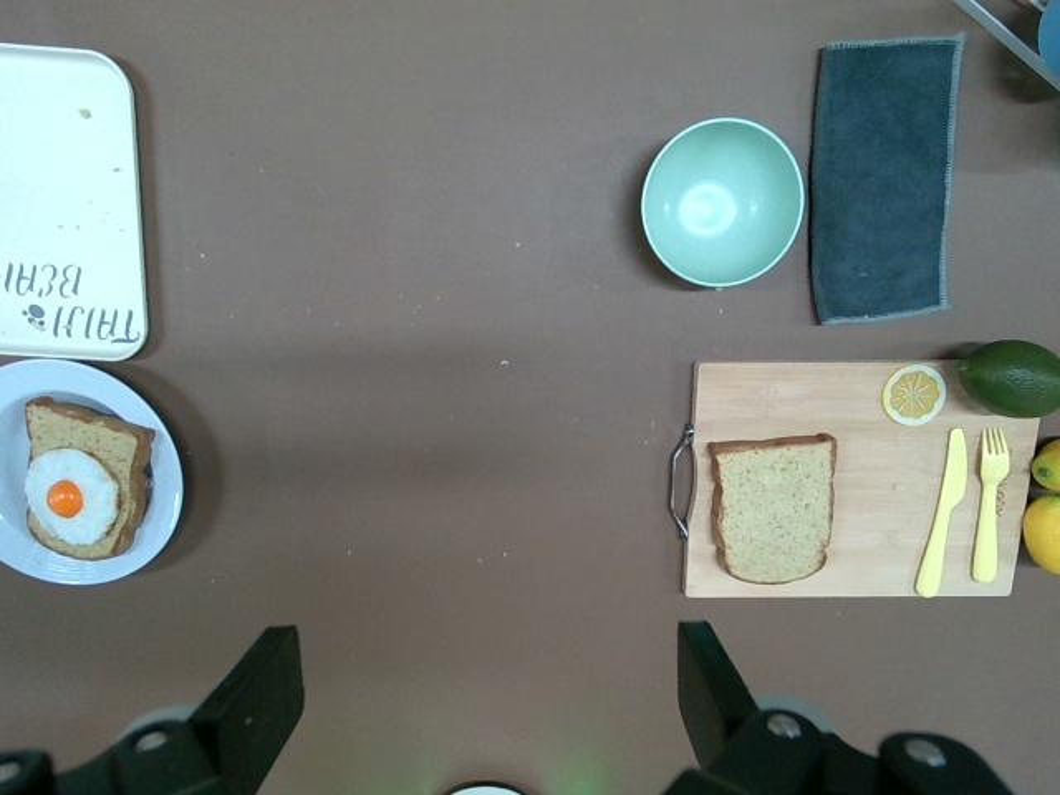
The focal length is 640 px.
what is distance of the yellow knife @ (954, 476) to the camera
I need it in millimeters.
~607mm
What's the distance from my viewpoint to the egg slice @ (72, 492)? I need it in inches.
~22.4in
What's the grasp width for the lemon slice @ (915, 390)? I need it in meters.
~0.058m
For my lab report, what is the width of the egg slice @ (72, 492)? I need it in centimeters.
~8.2cm
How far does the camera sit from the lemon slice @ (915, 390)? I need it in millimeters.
~589mm
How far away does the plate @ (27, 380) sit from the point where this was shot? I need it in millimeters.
~585mm
